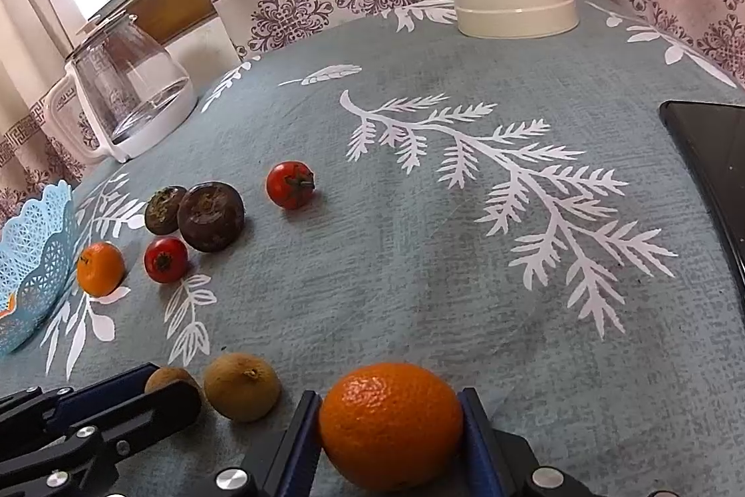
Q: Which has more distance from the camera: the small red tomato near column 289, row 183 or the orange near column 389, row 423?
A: The small red tomato
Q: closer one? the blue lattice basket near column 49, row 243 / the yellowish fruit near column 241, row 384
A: The yellowish fruit
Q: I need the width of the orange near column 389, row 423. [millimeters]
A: 37 millimeters
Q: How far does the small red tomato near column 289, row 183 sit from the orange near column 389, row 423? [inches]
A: 6.2 inches
